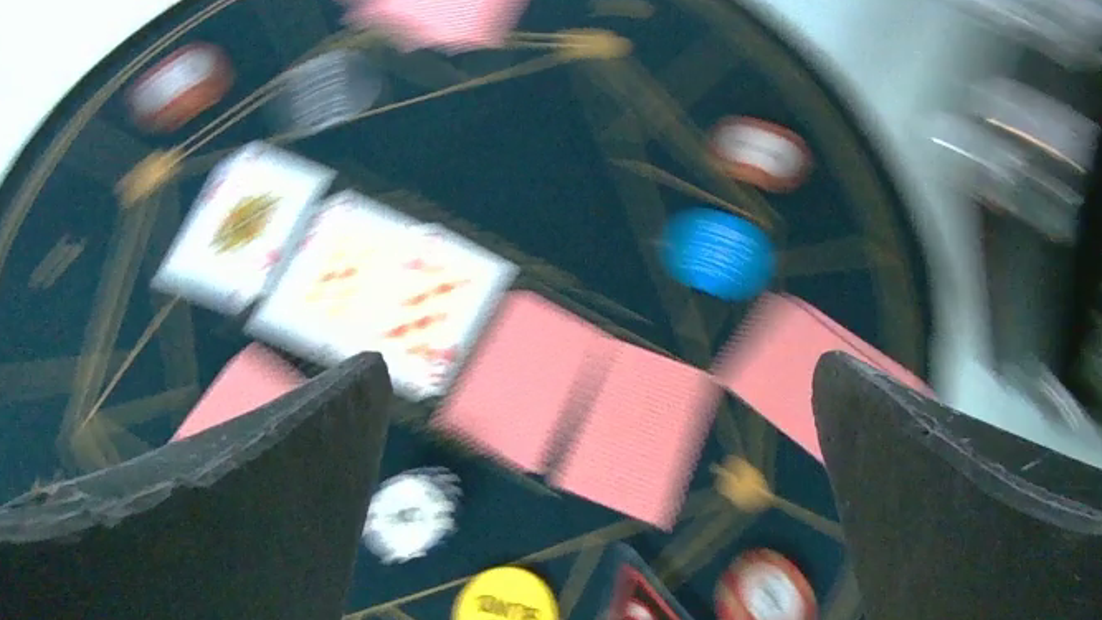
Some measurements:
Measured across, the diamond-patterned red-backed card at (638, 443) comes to 2.6 inches.
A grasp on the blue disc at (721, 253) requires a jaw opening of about 2.7 inches.
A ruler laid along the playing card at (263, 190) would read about 4.2 inches.
